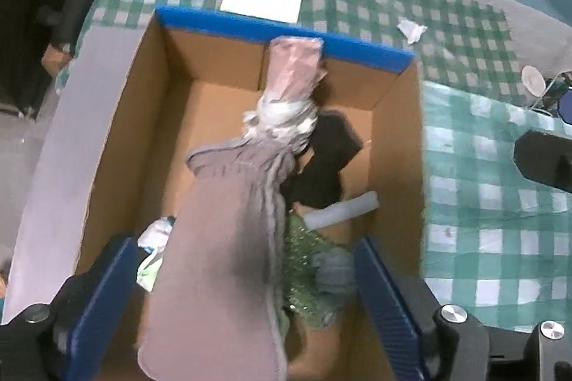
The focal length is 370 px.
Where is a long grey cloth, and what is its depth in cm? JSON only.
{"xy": [222, 265], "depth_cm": 25.2}
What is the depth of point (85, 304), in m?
0.079
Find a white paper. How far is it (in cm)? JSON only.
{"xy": [261, 0], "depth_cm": 87.0}
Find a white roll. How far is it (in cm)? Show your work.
Position in the image: (343, 208)
Edges: (304, 223), (377, 200)
Size in pixels = √((377 - 304)² + (223 - 200)²) = 77 px
Real size ≈ 6.9 cm
Depth = focal length · real size / size in pixels = 370 · 6.9 / 77 = 33.2 cm
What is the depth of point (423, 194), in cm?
23.8
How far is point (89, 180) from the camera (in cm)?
34.2
